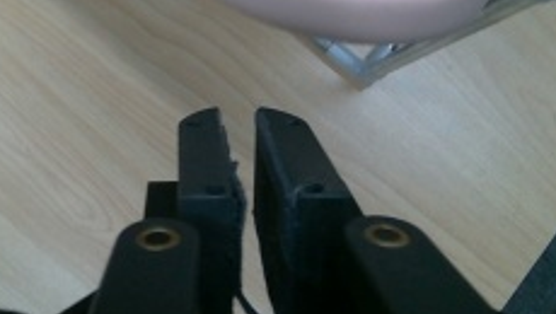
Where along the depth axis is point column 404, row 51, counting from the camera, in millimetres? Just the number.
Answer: 287
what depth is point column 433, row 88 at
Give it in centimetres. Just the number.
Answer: 35.4
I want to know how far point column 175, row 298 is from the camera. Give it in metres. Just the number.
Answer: 0.060
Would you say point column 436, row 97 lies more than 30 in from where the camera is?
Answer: no
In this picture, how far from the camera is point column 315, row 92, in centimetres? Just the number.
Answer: 34.0
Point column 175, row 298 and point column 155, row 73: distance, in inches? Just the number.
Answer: 11.0
